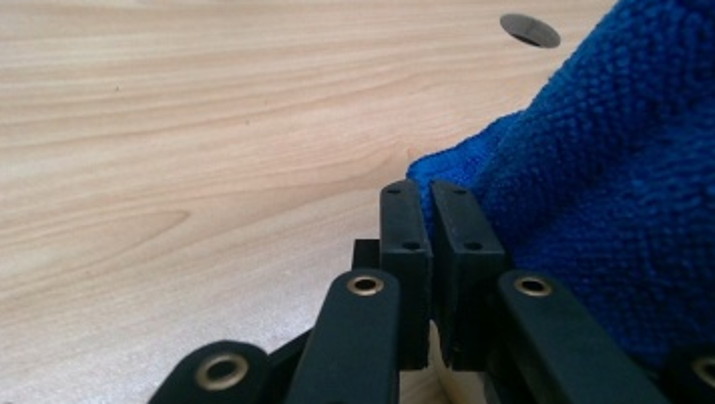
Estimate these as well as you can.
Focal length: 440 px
I want to know how far the surface at (460, 204) is from the camera. Answer in centimeters. Round it.
Answer:
Roughly 10 centimeters
How long would a straight line from the surface at (29, 228) to the surface at (21, 111) be? Answer in centimeters. Round it.
Answer:
Roughly 6 centimeters
Who's farther from the camera here, the surface at (29, 228) or the surface at (1, 15)?
Answer:
The surface at (1, 15)
what is the distance from camera to the surface at (537, 3) minus the distance to the surface at (368, 123)
Answer in centimeters. Round it.
Answer:
Roughly 14 centimeters
Range to the surface at (21, 111)? Answer in centimeters. Round it.
Answer:
Roughly 19 centimeters
Tell me the distance from the camera to the surface at (362, 103). Answer in centimeters. Round it.
Answer:
Roughly 23 centimeters
